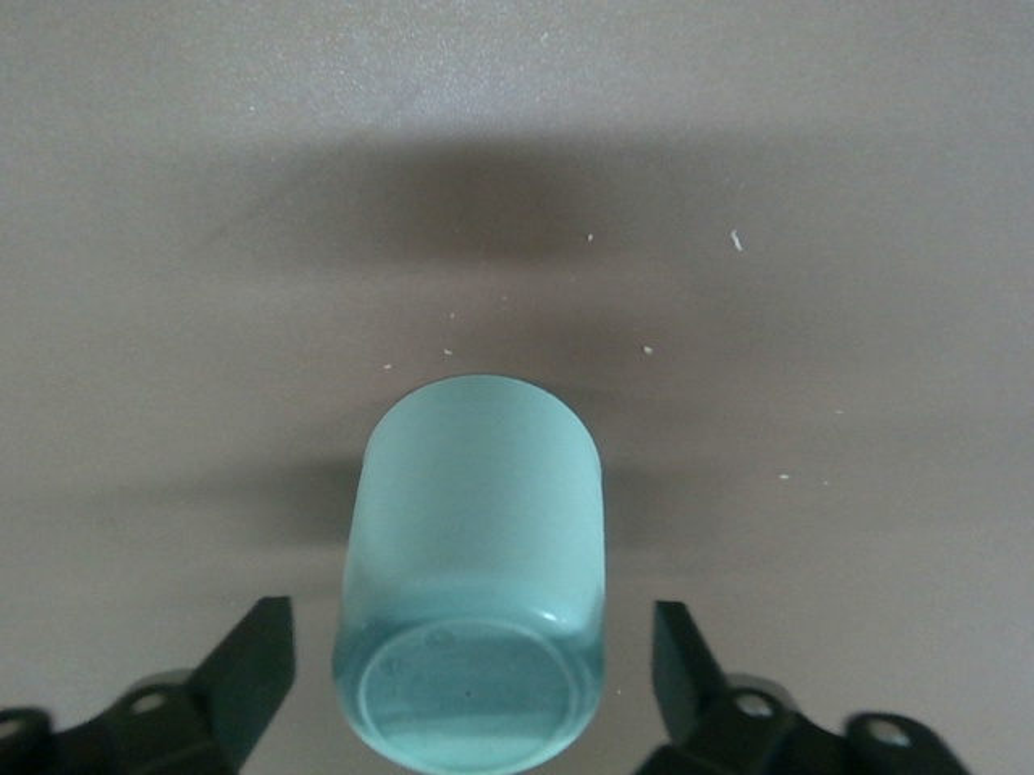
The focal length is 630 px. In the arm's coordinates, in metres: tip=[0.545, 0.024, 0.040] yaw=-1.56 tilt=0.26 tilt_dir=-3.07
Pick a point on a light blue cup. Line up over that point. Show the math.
Light blue cup: at (469, 649)
Going straight down, the gripper lands at: (479, 617)
Offset right in the picture ~ 0.000 m
Offset up in the picture ~ 0.026 m (measured in the arm's xy plane; from this camera angle, the point appears below the landing spot)
Picture right, in the arm's axes = (cos(yaw), sin(yaw)) = (cos(-1.56), sin(-1.56)) = (0.011, -1.000)
Picture up, in the arm's axes = (-sin(yaw), cos(yaw)) = (1.000, 0.011)
Move = offset right * picture right + offset up * picture up = 0.000 * (0.011, -1.000) + 0.026 * (1.000, 0.011) = (0.026, 0.000) m
Target = tip + move = (0.545, 0.024) + (0.026, 0.000) = (0.571, 0.024) m
Distance to move = sqrt(0.026**2 + 0.000**2) = 0.026 m
Lined up before moving (within 0.02 m)? 0.026 >= 0.02, so no
